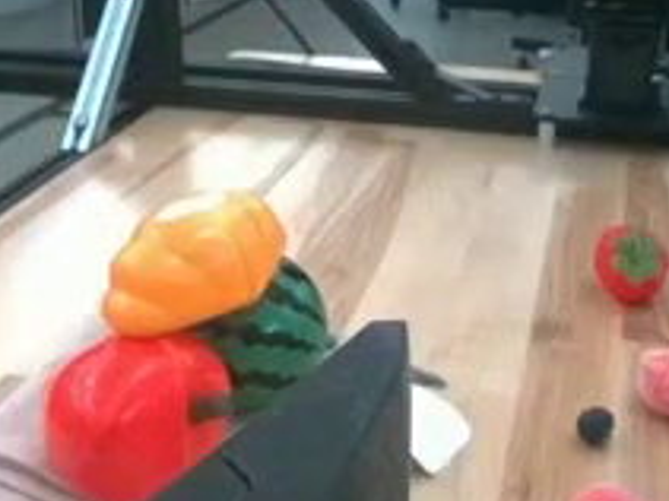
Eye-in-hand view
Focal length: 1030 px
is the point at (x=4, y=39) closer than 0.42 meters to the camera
No.
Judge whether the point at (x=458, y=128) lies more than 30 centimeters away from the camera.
Yes.
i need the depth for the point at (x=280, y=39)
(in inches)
39.6
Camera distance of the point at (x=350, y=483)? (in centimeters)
7.4
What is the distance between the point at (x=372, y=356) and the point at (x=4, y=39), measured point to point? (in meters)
0.893
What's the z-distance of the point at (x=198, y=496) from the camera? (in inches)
2.8
